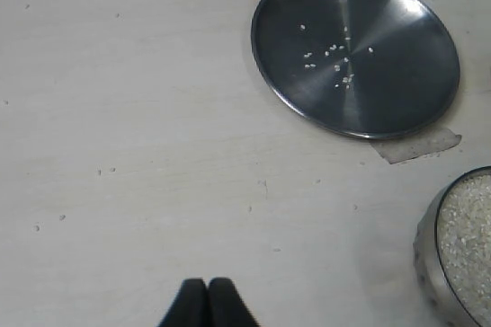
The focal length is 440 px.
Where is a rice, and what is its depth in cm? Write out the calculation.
Pixel: (464, 223)
Edge pixels: (464, 180), (464, 306)
Size in the image = 306 − 180 = 126 px
Real size ≈ 9.1 cm
Depth = focal length × real size ÷ size in the image = 440 × 9.1 ÷ 126 = 31.8 cm
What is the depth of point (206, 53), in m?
0.420
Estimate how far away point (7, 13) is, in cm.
40.1
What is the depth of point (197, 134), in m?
0.383
